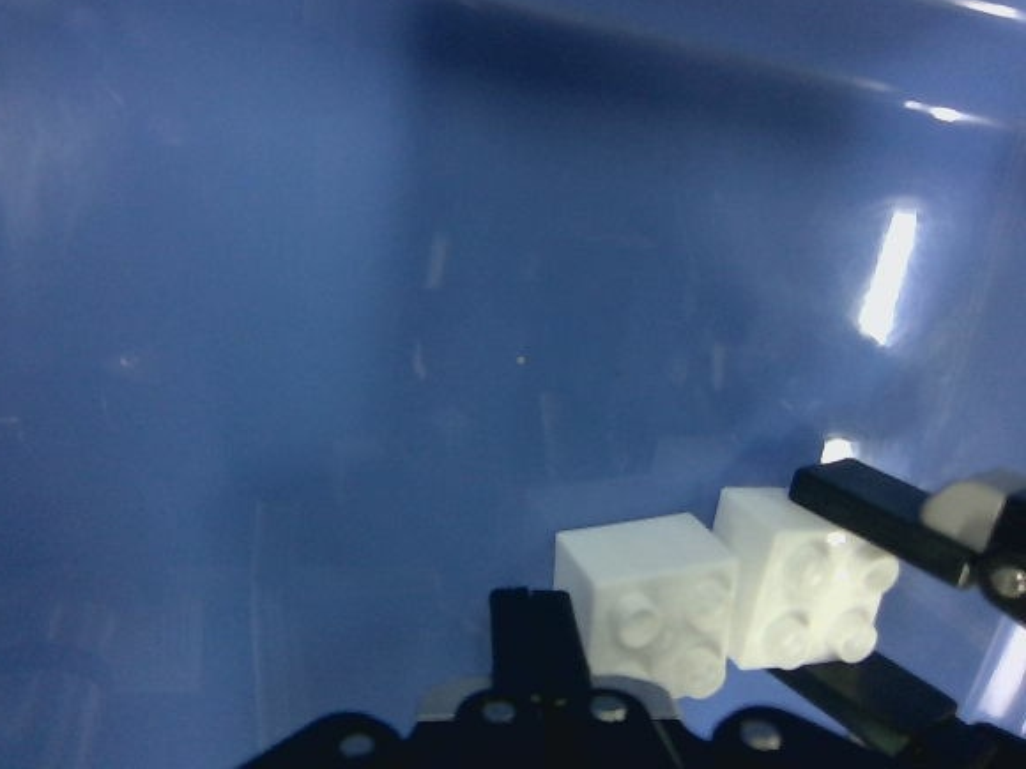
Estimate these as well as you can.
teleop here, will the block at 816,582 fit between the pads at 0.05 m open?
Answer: yes
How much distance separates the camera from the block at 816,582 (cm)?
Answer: roughly 17 cm
